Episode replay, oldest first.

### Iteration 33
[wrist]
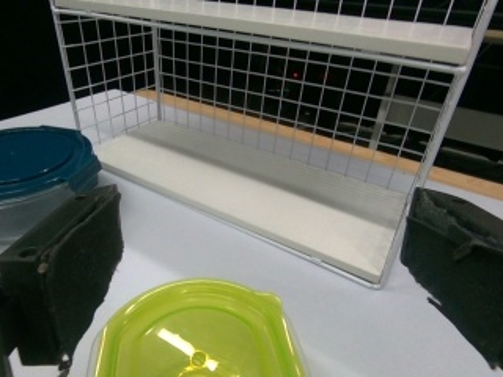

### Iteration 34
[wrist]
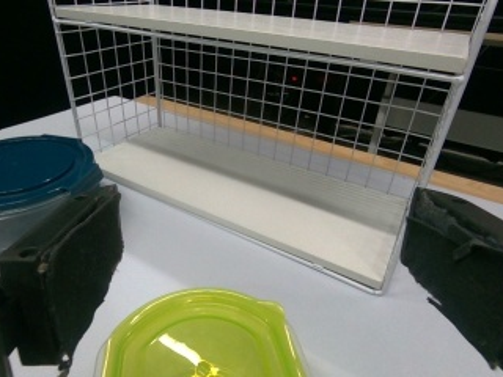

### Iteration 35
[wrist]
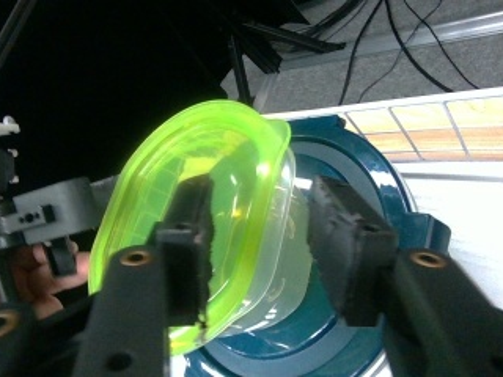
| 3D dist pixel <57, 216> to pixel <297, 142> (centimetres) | 13.1 |
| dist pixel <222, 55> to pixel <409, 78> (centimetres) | 73.5 |
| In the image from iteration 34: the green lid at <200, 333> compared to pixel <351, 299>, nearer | green lid at <200, 333> |
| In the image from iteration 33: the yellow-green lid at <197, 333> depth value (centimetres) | 18.7 |
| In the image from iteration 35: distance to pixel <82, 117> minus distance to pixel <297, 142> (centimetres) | 87.9 |
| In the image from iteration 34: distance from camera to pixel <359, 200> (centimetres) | 41.1 |
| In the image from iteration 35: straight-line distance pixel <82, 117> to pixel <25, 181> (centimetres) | 26.6 |
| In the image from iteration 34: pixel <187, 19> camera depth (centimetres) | 30.9 |
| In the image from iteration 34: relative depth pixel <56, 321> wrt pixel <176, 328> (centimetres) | -13.1 |
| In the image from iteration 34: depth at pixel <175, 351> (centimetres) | 18.3 |
